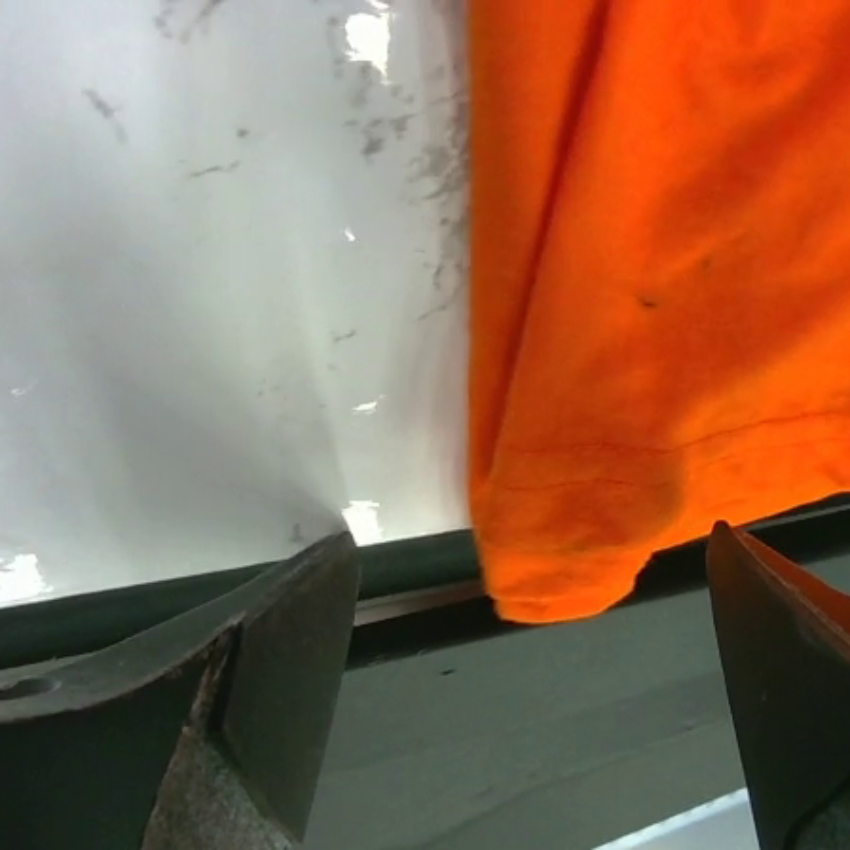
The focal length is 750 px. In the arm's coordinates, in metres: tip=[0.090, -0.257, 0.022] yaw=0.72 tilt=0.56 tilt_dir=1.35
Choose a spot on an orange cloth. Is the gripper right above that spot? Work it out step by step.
Orange cloth: at (757, 209)
Spot straight below the gripper: (509, 530)
Offset right in the picture ≈ 0.052 m
Offset up in the picture ≈ 0.061 m
Picture right, in the arm's axes = (cos(yaw), sin(yaw)) = (cos(0.72), sin(0.72)) = (0.752, 0.659)
Picture up, in the arm's axes = (-sin(yaw), cos(yaw)) = (-0.659, 0.752)
Move = offset right × picture right + offset up × picture up = 0.052 × (0.752, 0.659) + 0.061 × (-0.659, 0.752) = (-0.001, 0.080) m
Goal = tip + move = (0.090, -0.257) + (-0.001, 0.080) = (0.089, -0.177) m
Length of the move = √((-0.001)² + 0.080²) = 0.080 m
Lined up (within 0.02 m)? 0.080 ≥ 0.02, so no
